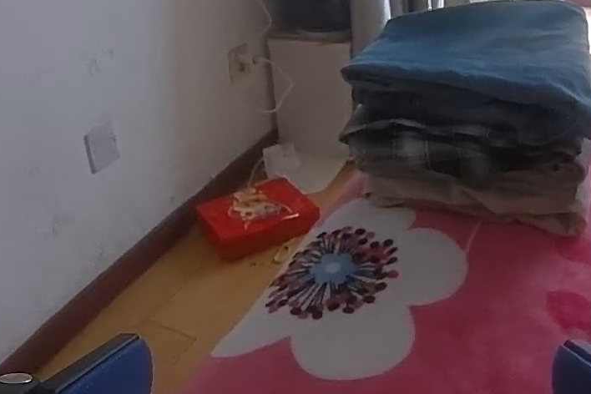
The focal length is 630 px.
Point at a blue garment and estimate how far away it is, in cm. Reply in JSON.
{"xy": [508, 66], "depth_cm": 58.0}
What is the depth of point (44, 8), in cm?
100.5
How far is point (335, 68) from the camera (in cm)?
162.8
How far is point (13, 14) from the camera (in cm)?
94.5
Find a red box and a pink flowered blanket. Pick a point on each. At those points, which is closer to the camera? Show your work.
Red box: at (249, 220), depth: about 143.6 cm
Pink flowered blanket: at (383, 378), depth: about 45.6 cm
Comparison: 45.6 < 143.6
Closer: pink flowered blanket
